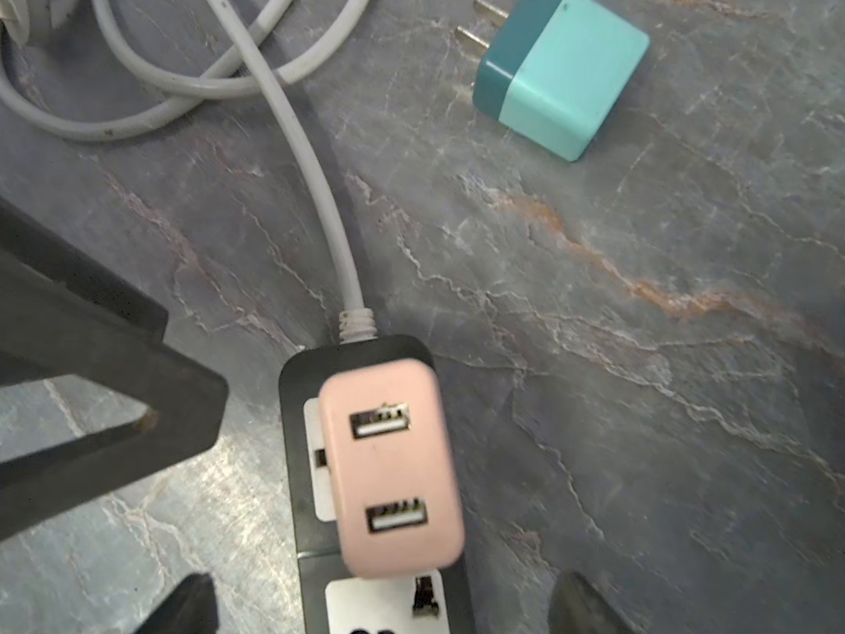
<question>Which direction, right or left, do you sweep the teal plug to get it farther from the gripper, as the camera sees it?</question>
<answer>Right.</answer>
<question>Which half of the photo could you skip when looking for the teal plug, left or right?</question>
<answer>Left.</answer>
